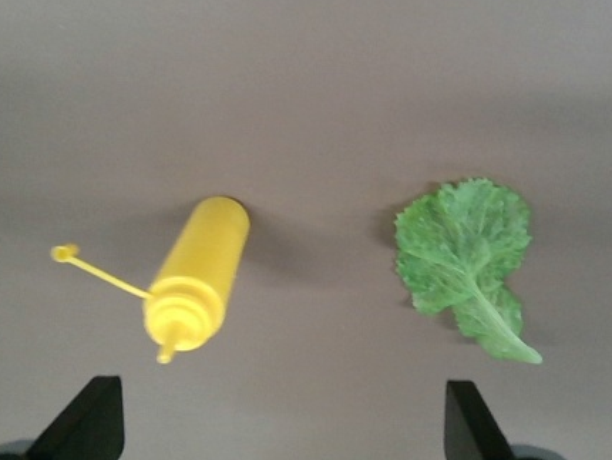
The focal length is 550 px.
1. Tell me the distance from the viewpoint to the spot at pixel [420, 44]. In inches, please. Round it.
I'd estimate 16 inches.
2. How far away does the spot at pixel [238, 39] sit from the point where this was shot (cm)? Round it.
Its depth is about 40 centimeters.
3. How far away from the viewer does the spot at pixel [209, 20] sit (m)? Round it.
Roughly 0.39 meters.
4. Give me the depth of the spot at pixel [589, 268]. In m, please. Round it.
The camera is 0.47 meters from the spot at pixel [589, 268].
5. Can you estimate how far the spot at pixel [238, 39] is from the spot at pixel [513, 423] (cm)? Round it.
I get 44 centimeters.
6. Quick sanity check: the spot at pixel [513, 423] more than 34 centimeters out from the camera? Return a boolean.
true
